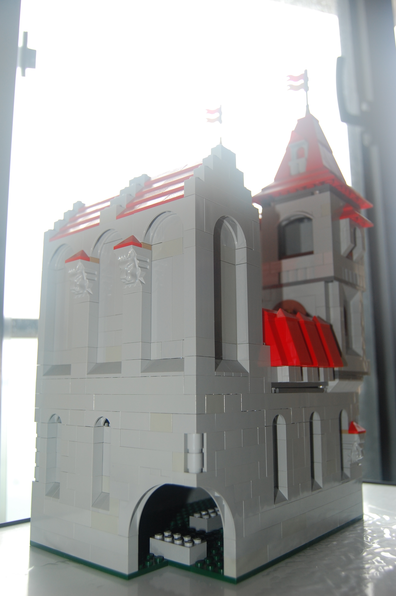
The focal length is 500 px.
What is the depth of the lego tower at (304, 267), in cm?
42.7
